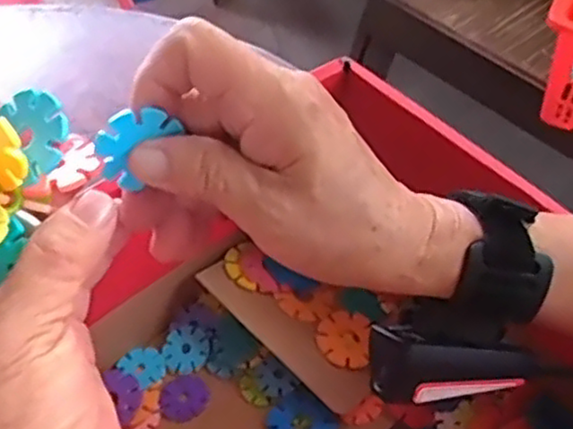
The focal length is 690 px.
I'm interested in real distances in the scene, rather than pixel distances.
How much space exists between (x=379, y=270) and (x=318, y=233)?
28mm

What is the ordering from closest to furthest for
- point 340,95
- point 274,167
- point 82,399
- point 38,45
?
1. point 82,399
2. point 274,167
3. point 340,95
4. point 38,45

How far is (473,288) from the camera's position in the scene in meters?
0.258

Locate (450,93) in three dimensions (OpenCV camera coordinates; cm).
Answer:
(25.6, -18.9, 106.5)

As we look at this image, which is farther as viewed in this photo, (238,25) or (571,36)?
(238,25)

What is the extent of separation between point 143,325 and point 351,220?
10.75 inches

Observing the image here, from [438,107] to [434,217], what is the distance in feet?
2.838

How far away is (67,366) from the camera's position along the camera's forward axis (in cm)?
21.3

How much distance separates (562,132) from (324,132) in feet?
2.611

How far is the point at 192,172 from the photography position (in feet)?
0.803

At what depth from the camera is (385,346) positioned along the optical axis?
0.288 m

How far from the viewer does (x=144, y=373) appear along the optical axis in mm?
466

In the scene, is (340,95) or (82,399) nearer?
(82,399)

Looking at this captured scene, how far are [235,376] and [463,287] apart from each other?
0.780 feet

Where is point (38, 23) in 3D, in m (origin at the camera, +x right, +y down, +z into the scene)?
(-0.262, -0.203, 0.782)

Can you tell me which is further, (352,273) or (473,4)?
(473,4)

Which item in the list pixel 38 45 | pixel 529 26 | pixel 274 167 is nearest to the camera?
pixel 274 167

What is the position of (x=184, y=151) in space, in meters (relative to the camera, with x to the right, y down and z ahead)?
(-0.035, -0.022, 0.248)

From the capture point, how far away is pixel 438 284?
0.842 feet

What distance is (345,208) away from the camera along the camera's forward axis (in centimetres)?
23.8

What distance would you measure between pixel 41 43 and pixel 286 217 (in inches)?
24.16

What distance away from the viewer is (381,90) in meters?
0.375

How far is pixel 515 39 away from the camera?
1.023 m
